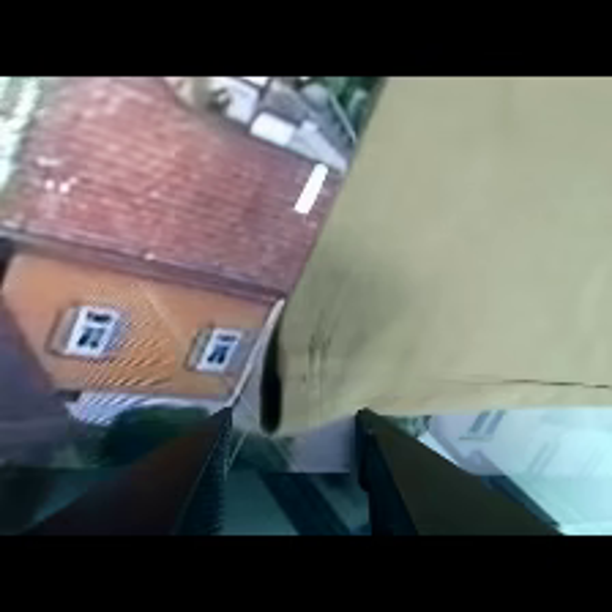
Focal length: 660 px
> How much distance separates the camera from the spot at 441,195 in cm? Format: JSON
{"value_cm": 21.1}
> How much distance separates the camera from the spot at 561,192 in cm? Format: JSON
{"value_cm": 24.5}
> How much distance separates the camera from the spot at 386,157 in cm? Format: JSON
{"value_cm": 19.2}
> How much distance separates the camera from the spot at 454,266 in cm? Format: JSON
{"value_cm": 23.0}
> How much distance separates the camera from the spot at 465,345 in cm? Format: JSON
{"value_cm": 25.3}
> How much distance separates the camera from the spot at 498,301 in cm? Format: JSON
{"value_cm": 25.3}
